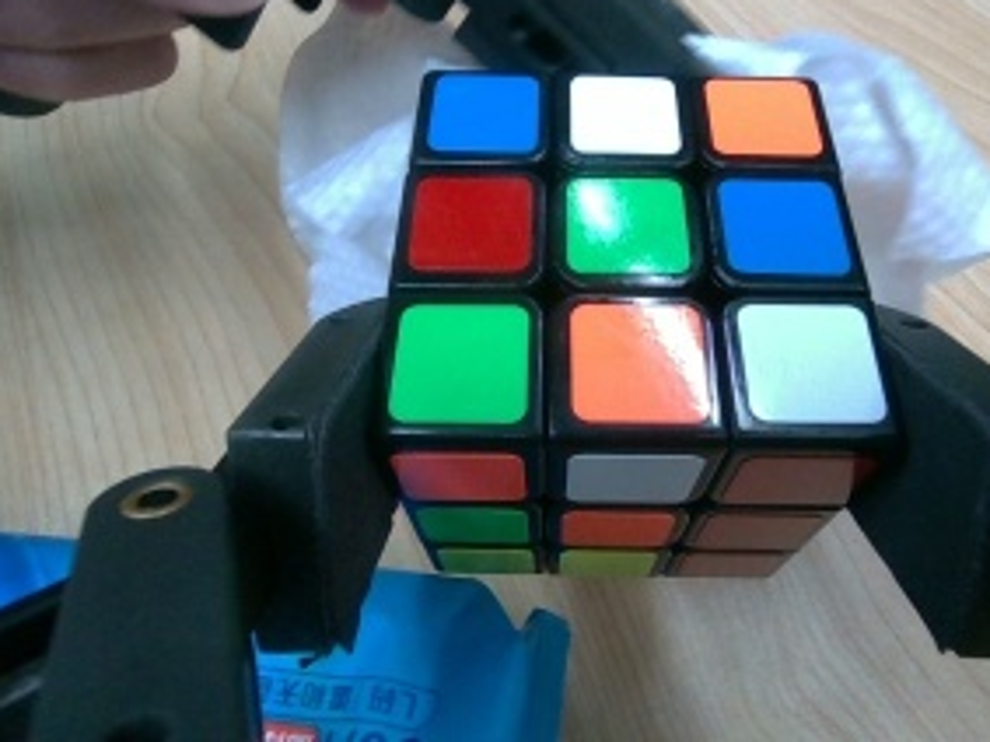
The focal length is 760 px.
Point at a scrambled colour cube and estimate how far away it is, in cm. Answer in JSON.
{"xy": [634, 306], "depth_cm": 7.6}
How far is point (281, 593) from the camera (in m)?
0.064
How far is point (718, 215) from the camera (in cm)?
8.2
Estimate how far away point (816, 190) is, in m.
0.085
